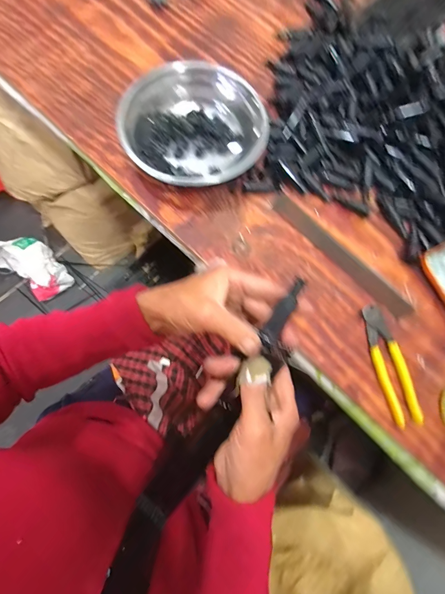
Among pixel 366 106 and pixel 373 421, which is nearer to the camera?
pixel 373 421

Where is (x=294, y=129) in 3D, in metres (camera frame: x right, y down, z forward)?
(0.122, -0.284, 0.517)

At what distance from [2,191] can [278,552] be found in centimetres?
150.2

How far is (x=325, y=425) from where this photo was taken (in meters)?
1.125

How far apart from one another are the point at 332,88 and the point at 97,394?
2.245 feet

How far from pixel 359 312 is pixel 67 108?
1.973 ft

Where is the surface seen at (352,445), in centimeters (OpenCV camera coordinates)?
(44.7, 50.9, 104.4)

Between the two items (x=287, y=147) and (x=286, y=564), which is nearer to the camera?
(x=287, y=147)

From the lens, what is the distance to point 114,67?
2.039 ft

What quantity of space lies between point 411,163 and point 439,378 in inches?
13.71

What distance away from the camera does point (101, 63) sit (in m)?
0.613

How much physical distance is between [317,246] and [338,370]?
0.193 meters

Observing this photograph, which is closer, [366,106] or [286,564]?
[366,106]

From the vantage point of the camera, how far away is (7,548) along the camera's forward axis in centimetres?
17.1

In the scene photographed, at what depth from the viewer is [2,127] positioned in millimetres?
818

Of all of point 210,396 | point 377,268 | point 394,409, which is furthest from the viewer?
point 377,268

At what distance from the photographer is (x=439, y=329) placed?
0.456m

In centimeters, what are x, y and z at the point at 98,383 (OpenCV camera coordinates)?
(-22.5, 15.8, 55.4)

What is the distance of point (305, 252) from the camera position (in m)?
0.485

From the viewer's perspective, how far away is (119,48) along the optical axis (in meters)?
0.611

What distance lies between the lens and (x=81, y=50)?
60.3cm

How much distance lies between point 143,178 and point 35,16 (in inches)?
18.59

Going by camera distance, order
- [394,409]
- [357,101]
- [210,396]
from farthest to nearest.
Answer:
[357,101] → [394,409] → [210,396]
